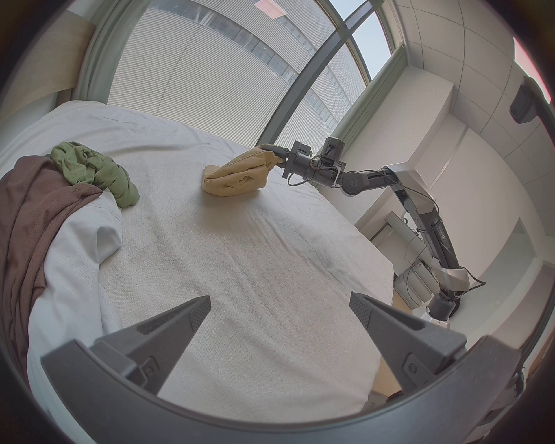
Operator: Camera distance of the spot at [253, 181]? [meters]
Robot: 0.399
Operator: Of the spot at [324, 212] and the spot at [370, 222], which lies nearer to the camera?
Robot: spot at [324, 212]
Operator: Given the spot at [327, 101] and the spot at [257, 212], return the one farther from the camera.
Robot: spot at [327, 101]
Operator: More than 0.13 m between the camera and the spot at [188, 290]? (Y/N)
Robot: Y.
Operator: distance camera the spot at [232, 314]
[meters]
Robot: 0.190
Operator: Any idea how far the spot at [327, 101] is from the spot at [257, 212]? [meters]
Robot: 1.701
